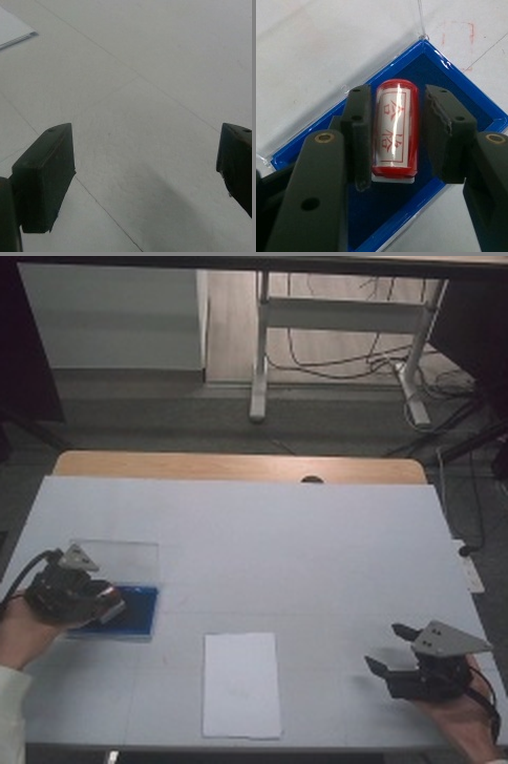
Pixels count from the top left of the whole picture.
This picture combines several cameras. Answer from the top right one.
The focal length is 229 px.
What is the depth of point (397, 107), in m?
0.104
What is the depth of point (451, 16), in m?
0.185
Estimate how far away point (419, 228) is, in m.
0.143
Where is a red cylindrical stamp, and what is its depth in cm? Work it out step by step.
Location: (396, 128)
Opposite edges: (393, 181), (397, 79)
Size in pixels = sqrt((397 - 393)^2 + (181 - 79)^2) = 102 px
True size: about 4.8 cm
Distance = focal length * true size / size in pixels = 229 * 4.8 / 102 = 10.8 cm
